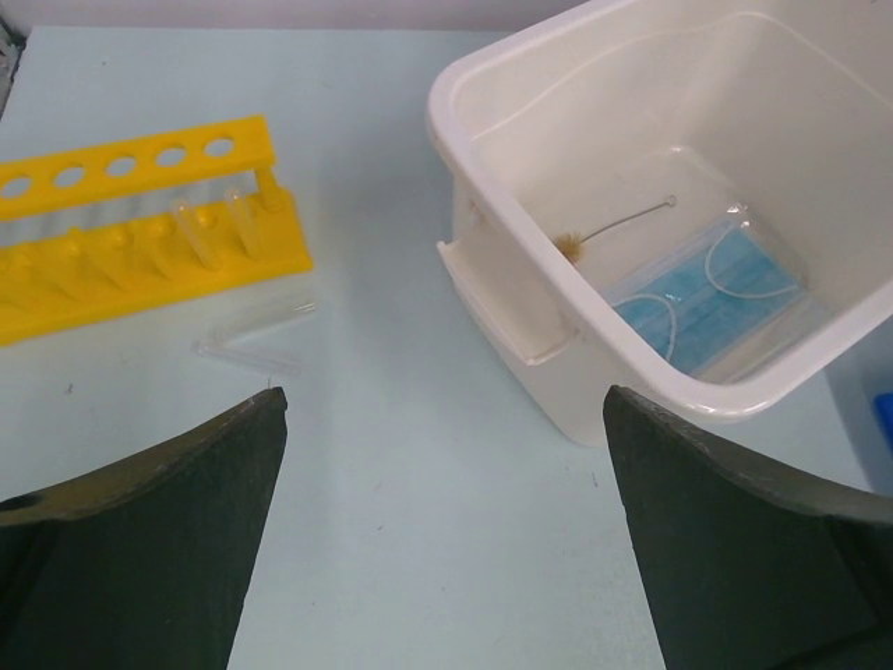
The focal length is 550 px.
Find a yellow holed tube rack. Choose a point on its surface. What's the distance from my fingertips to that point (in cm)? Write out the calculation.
Where the fingertips would meet: at (444, 404), depth ≈ 14.9 cm
Yellow holed tube rack: at (81, 278), depth ≈ 40.4 cm
Ahead = object depth − fingertip depth = 40.4 − 14.9 = 25.5 cm
Right of the fingertips ≈ -27.5 cm
Down from the fingertips ≈ -6.3 cm
Total distance = √(ahead² + right² + down²) = √(25.5² + (-27.5)² + (-6.3)²) = 38.0 cm
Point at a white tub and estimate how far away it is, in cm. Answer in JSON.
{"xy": [609, 108], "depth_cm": 40.8}
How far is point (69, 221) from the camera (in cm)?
43.6
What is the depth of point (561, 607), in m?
0.35
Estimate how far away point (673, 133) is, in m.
0.50
